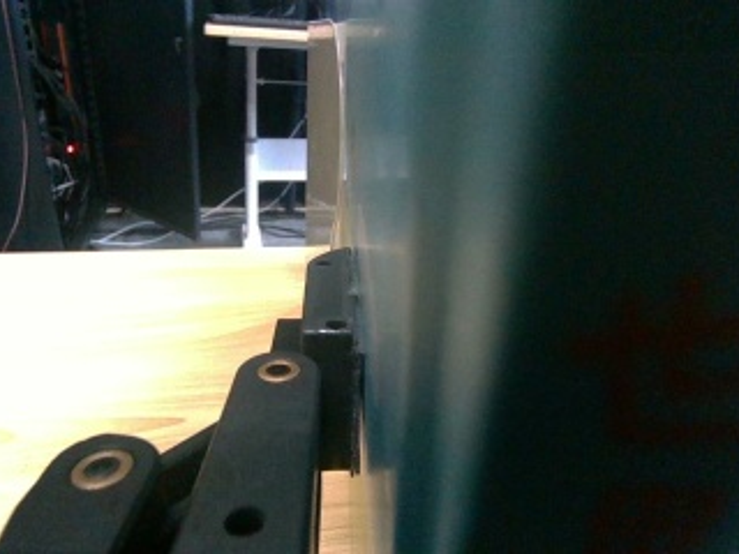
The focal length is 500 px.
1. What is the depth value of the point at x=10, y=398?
Roughly 0.228 m from the viewpoint.
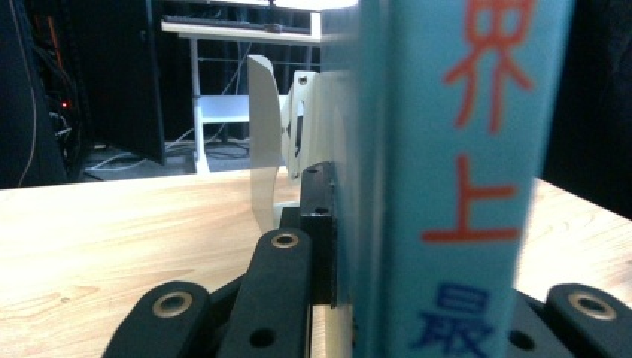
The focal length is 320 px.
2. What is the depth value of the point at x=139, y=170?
Roughly 1.695 m from the viewpoint.
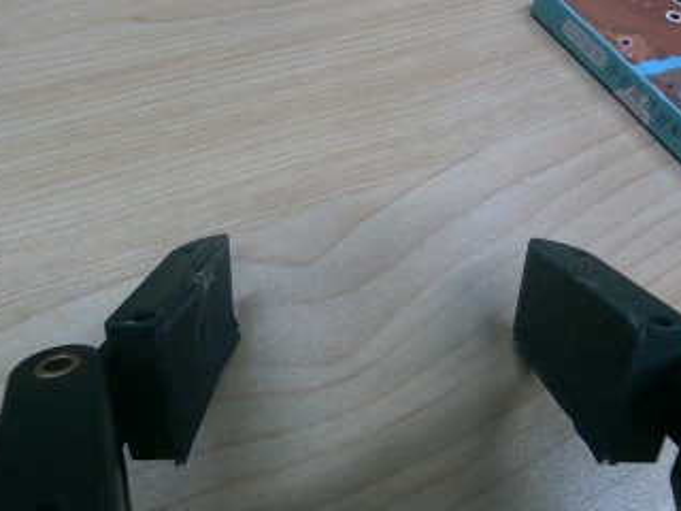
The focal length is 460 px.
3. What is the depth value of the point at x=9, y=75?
Roughly 0.143 m from the viewpoint.
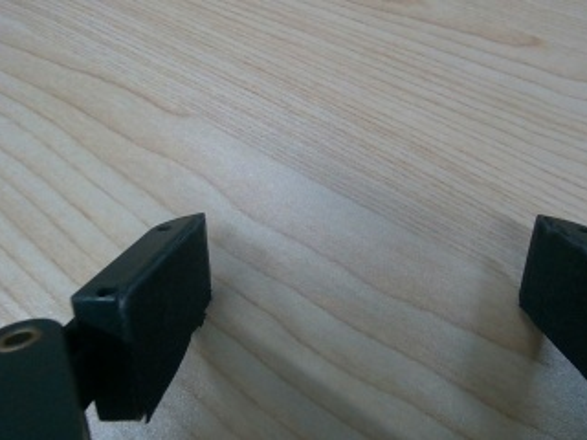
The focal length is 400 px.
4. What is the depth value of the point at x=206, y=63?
Roughly 0.145 m from the viewpoint.
